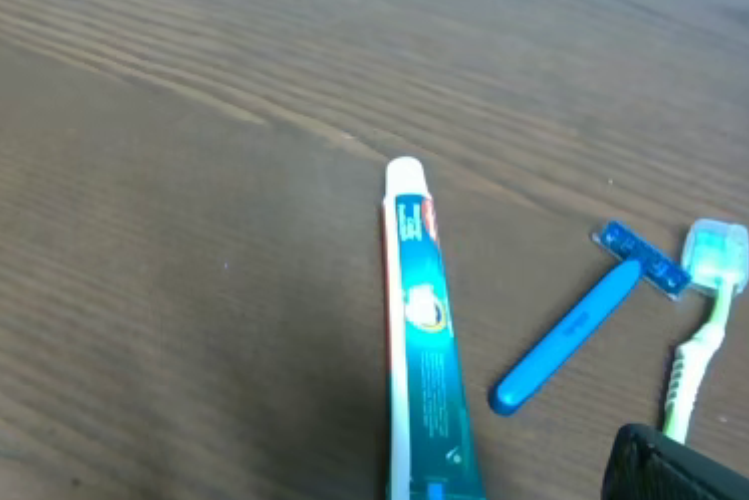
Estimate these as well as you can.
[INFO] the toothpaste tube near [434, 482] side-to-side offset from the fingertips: 0.050 m to the right
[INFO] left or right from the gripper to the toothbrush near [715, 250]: right
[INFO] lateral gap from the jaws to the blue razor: 0.157 m to the right
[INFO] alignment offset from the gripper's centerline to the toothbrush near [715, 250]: 0.189 m to the right, 0.057 m down
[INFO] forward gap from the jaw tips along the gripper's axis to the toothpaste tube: 0.082 m
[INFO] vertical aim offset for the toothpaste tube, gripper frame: 0.091 m down
